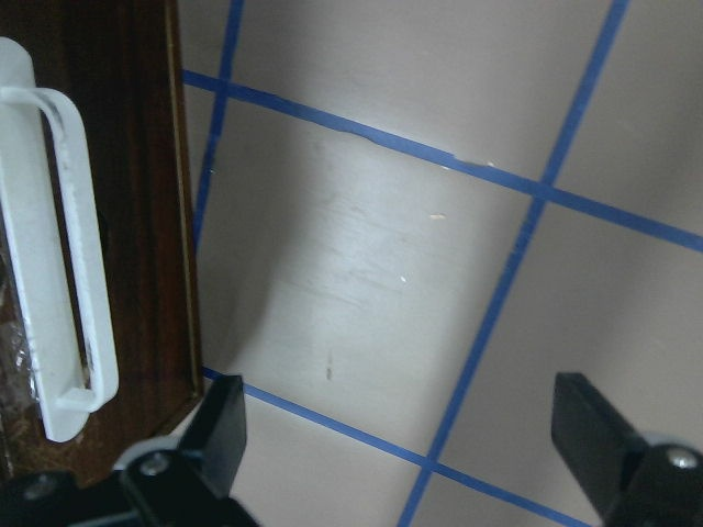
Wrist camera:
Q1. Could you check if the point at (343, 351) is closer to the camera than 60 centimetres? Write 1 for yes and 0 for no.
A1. 1

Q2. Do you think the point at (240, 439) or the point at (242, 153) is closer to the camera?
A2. the point at (240, 439)

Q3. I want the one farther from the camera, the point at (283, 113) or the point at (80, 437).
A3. the point at (283, 113)

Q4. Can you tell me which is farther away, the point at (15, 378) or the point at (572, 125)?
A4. the point at (572, 125)

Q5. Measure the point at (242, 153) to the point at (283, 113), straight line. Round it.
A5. 4 centimetres

